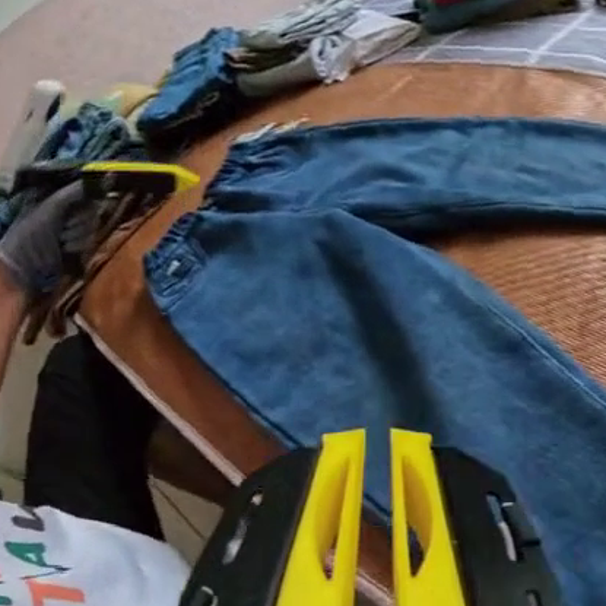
Is distance camera to pixel [573, 374] smaller than 6.5 inches? Yes or no?
Answer:
No
Work out how far pixel [583, 380] is from pixel [573, 374]. Tell me briefly.
Answer:
Somewhere around 0.3 inches.
What's the camera depth reading for pixel [587, 479]? Tell me briefly.
Answer:
It's about 7.8 inches away.
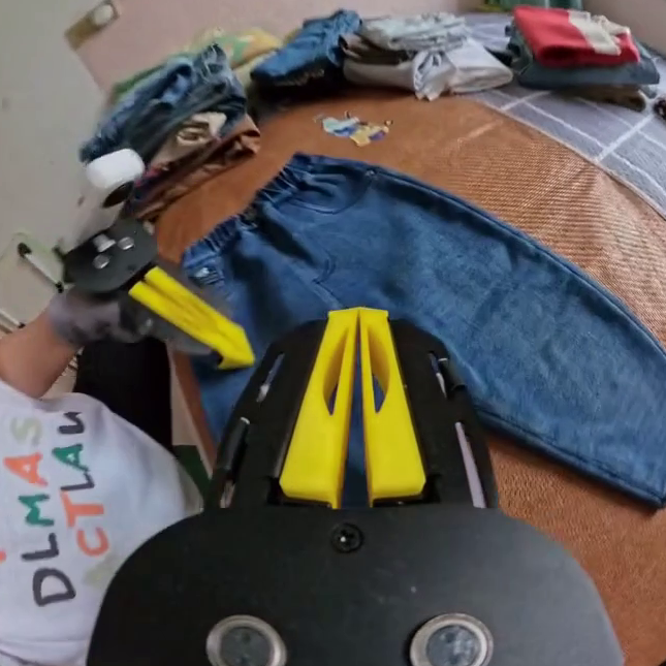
Is distance camera to pixel [362, 249] smaller than 31 inches? Yes or no?
Answer:
Yes
Work out how far pixel [362, 249] is from pixel [582, 296]. Tell me briefly.
Answer:
Somewhere around 10.4 inches.
What's the camera depth reading for pixel [200, 378]? Tell me briefly.
Answer:
It's about 13.2 inches away.
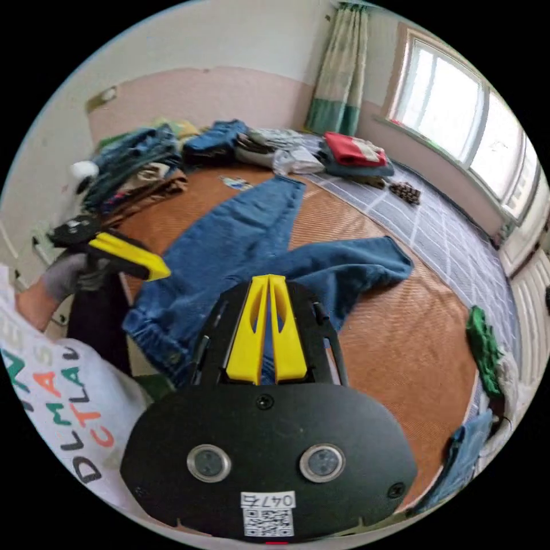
Is distance camera to pixel [197, 183] smaller than 10 inches? Yes or no?
Answer:
No
Work out how far pixel [197, 183] is from pixel [386, 338]. Tell me briefly.
Answer:
Somewhere around 29.2 inches.
What's the camera depth reading for pixel [309, 183]? Tell me briefly.
Answer:
It's about 22.2 inches away.
